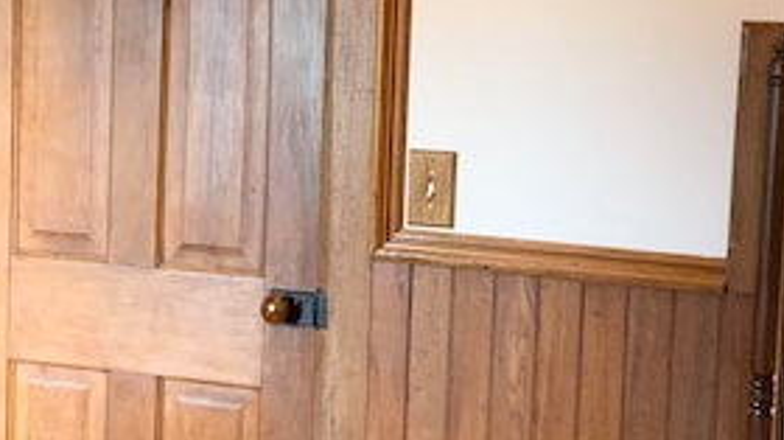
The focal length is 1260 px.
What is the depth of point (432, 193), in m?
2.238
